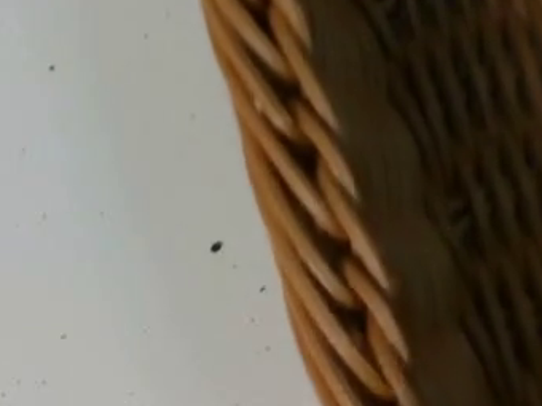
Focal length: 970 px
### What distance is pixel x=131, y=288 from the camera at, in centimeters? A rough figure will do.
approx. 21cm

### What distance is pixel x=78, y=27 from the camera at, in centimeters? A rough figure will do.
approx. 22cm

### Let me know the depth of pixel x=491, y=191. (Unit: centimeters) A rough figure will do.
approx. 20cm

### What's the straight distance from pixel x=182, y=155 over to pixel x=78, y=27, in centimeters? A rough figure will do.
approx. 4cm

### I want to know how far pixel x=431, y=21 is from the camera. (Unit: centimeters) A rough figure will do.
approx. 20cm

